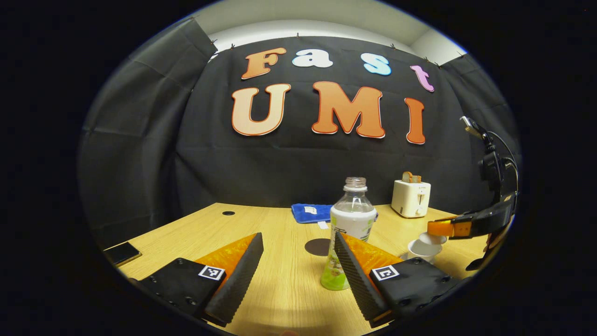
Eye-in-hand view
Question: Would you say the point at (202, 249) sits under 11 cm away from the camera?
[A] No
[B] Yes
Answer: A

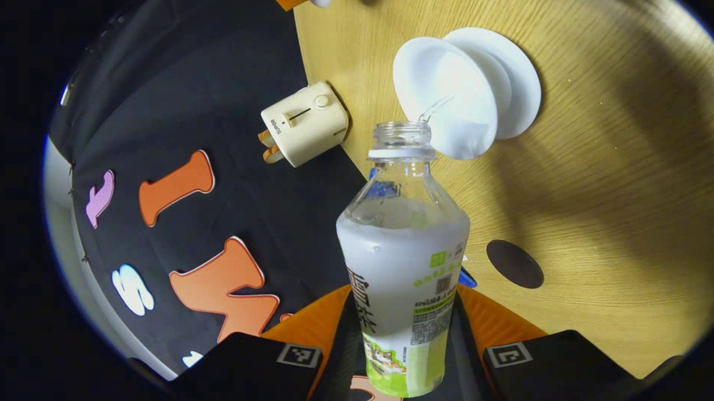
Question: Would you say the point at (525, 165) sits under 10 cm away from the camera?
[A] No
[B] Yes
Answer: A

